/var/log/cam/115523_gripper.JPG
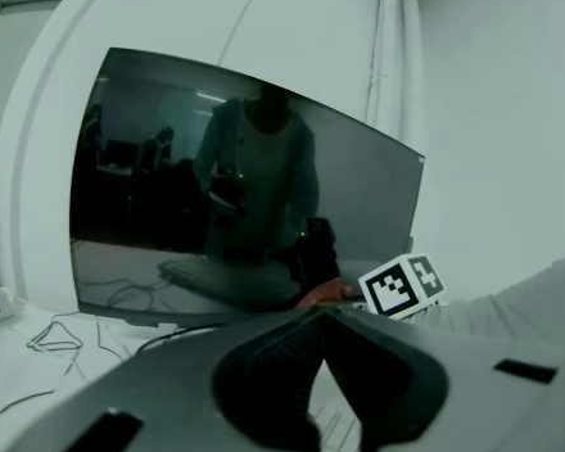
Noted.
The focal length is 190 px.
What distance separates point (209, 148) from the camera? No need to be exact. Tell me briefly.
24 cm.
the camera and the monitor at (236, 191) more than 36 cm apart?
nope
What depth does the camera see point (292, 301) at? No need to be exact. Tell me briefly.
I'd estimate 32 cm.
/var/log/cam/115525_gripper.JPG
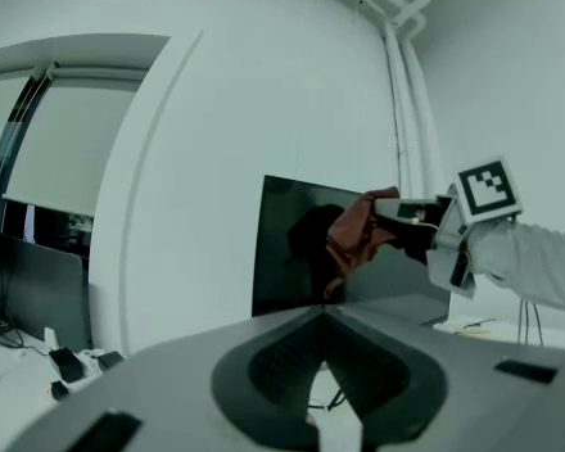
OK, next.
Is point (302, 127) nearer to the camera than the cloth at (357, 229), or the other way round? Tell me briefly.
The cloth at (357, 229) sits closer.
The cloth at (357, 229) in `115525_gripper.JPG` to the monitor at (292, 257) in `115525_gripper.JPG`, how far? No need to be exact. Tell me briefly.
Roughly 14 cm.
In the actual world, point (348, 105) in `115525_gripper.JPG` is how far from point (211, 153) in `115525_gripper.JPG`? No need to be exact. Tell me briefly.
Around 62 cm, point to point.
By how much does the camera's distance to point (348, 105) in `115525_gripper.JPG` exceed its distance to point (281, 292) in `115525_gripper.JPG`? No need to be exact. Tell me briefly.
By about 38 cm.
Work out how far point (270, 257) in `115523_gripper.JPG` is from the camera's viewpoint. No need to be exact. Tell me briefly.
29 cm or so.
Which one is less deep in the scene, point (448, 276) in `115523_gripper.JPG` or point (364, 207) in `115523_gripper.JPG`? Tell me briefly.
Point (364, 207) in `115523_gripper.JPG` is closer to the camera.
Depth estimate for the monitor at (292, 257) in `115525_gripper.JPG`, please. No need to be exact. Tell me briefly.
Estimated at 37 cm.
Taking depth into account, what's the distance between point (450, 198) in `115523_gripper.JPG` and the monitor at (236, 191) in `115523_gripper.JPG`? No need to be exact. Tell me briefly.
Somewhere around 80 cm.
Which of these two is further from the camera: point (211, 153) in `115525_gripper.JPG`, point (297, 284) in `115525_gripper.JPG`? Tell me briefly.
The more distant is point (211, 153) in `115525_gripper.JPG`.
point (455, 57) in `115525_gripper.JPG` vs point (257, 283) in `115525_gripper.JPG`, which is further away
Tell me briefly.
That's point (455, 57) in `115525_gripper.JPG`.
